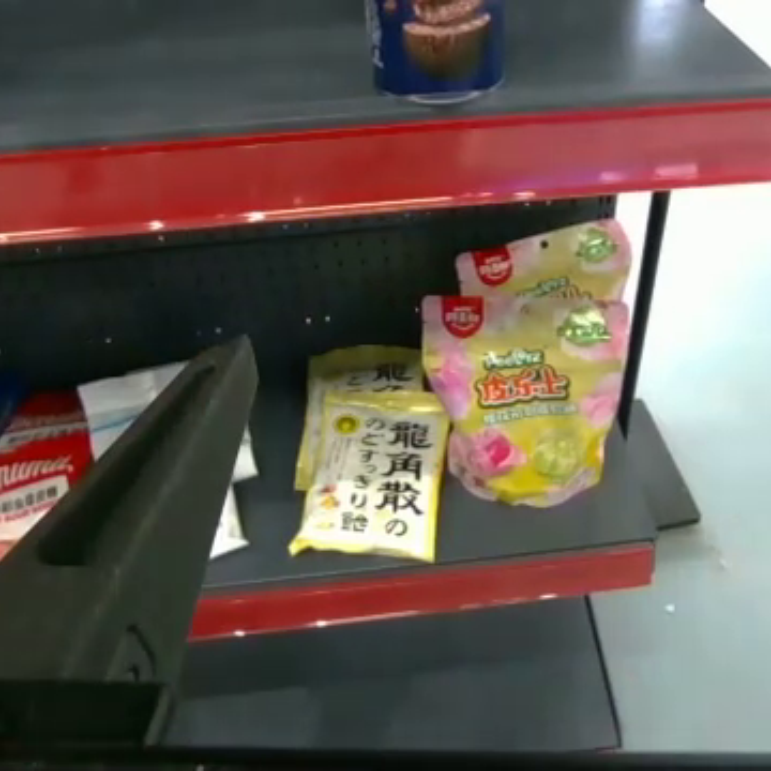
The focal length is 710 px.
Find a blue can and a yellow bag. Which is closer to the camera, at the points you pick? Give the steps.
Blue can: pixel (435, 46), depth ≈ 31.6 cm
Yellow bag: pixel (375, 455), depth ≈ 69.5 cm
Compare the depths: 31.6 < 69.5
Answer: blue can
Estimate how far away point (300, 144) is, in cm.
32.4
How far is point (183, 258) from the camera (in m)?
0.73
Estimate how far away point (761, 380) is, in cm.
153.1
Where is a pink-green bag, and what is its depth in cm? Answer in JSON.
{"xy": [538, 375], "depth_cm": 60.0}
